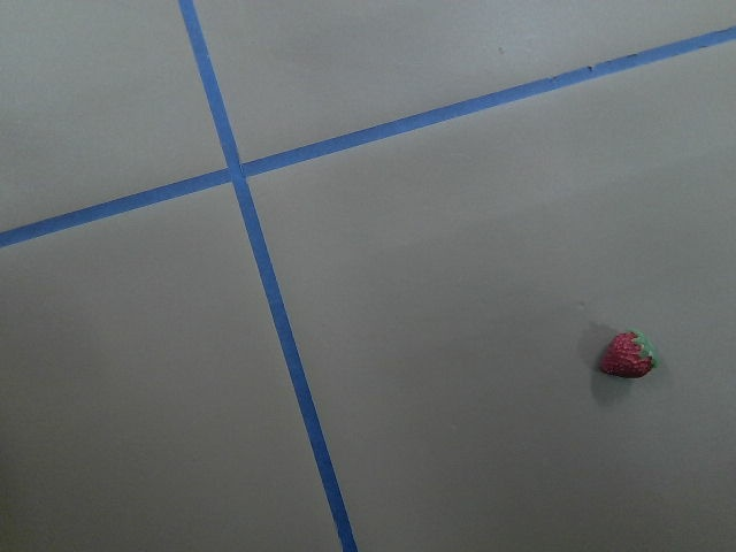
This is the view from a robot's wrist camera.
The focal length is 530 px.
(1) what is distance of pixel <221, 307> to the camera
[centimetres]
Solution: ~36.7cm
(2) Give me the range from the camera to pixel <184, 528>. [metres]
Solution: ~0.360m
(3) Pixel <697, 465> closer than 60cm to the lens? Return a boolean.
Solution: true
